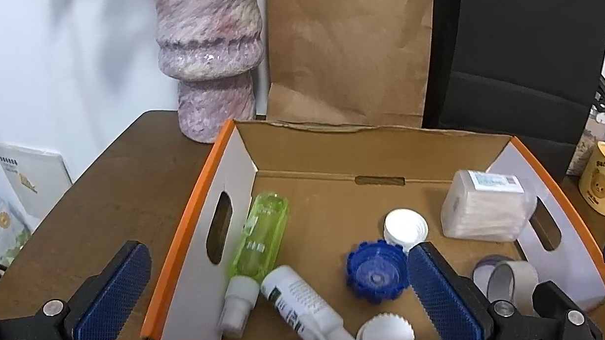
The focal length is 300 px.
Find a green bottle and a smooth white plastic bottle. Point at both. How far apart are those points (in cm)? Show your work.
Green bottle: at (256, 254), depth ≈ 21.0 cm
Smooth white plastic bottle: at (305, 312), depth ≈ 17.3 cm
Difference across the image ≈ 4.3 cm
Depth difference = 21.0 − 17.3 = 3.7 cm
Straight-line distance = √(difference across the image² + depth difference²) = √(4.3² + 3.7²) = 5.7 cm
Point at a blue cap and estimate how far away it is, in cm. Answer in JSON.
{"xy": [377, 274], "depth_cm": 20.7}
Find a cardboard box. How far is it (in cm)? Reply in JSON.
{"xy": [342, 178], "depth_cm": 32.3}
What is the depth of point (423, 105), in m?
0.344
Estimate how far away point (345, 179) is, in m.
0.323
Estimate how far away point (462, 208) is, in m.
0.226
